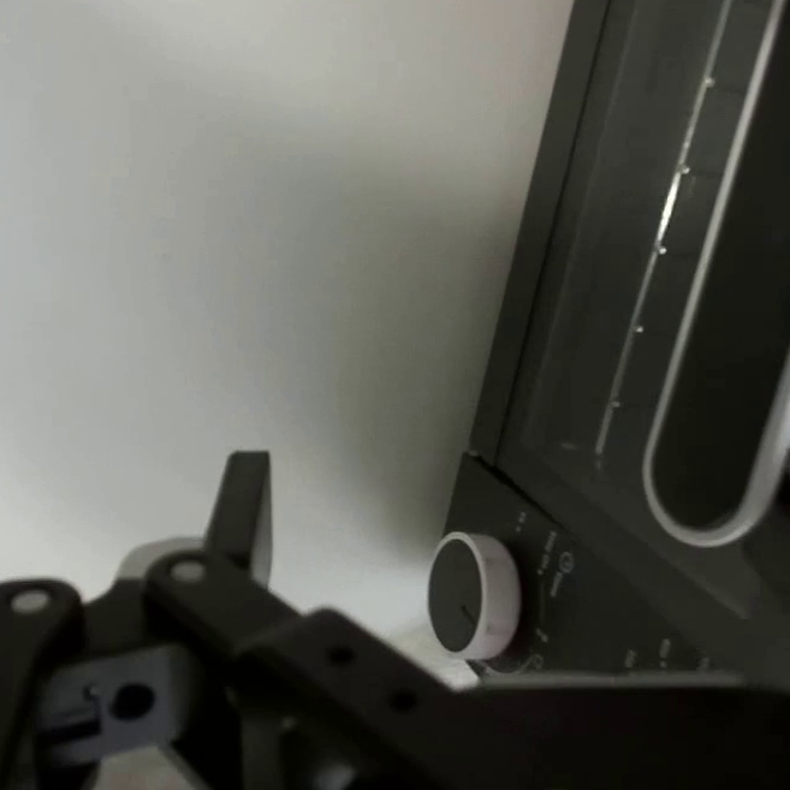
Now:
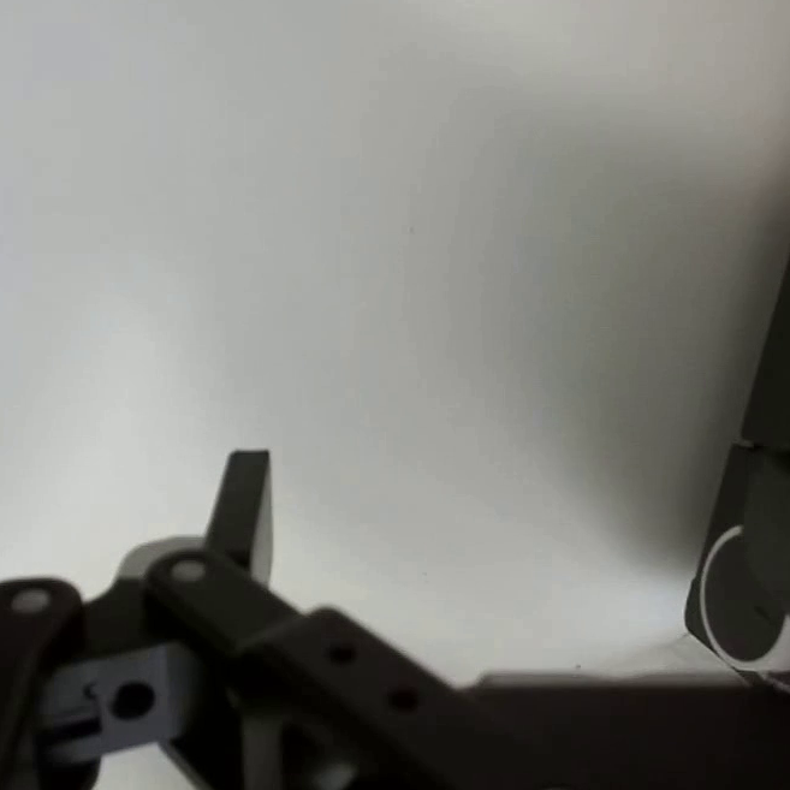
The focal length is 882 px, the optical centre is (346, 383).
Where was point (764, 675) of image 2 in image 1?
[477, 662]
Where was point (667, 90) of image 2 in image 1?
[397, 132]
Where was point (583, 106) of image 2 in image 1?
[320, 145]
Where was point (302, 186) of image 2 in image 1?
[48, 218]
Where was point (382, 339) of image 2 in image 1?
[136, 363]
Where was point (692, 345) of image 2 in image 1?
[427, 363]
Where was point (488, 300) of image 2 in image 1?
[238, 324]
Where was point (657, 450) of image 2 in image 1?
[400, 458]
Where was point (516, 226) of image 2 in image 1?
[261, 256]
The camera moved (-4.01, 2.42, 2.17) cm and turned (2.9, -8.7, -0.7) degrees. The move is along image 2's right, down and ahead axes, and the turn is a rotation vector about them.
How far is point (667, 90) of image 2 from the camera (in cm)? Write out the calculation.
In image 1: (397, 132)
Lens distortion: small
Without the rotation = (397, 132) rotated by (-2.9, 8.7, 0.7) degrees = (535, 176)
Shift in x = 535 - 667 = -132 px
Pixels from centre = 535 - 346 = 189 px
Depth = (focal length * move right - pixels from centre * move ahead) / shift = (882 * (-4.01) - 189 * 2.17) / (-132) = (-3536.82 - 410.13) / (-132) = -3946.95 / (-132) = 29.9 cm
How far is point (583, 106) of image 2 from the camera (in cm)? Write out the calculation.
In image 1: (320, 145)
Lens distortion: small
Without the rotation = (320, 145) rotated by (-2.9, 8.7, 0.7) degrees = (457, 191)
Shift in x = 457 - 583 = -126 px
Pixels from centre = 457 - 346 = 111 px
Depth = (focal length * move right - pixels from centre * move ahead) / shift = (882 * (-4.01) - 111 * 2.17) / (-126) = (-3536.82 - 240.87) / (-126) = -3777.69 / (-126) = 30.0 cm
